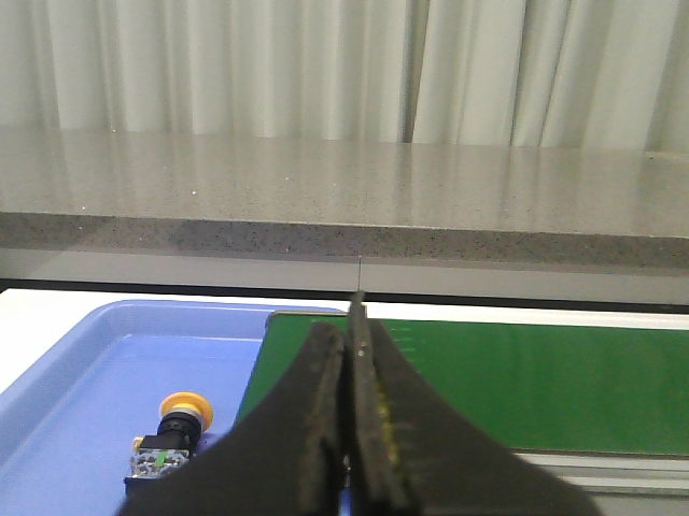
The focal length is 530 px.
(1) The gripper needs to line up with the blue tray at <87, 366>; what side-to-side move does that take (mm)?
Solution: left 212 millimeters
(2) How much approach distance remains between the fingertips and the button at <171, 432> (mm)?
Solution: about 184 millimeters
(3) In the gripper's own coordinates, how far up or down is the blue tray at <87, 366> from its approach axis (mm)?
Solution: down 188 millimeters
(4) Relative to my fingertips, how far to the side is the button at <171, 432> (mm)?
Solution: left 109 millimeters
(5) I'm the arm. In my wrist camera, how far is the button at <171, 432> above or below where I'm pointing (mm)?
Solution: down 168 millimeters
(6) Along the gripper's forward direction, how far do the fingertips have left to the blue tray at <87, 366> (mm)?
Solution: about 289 millimeters
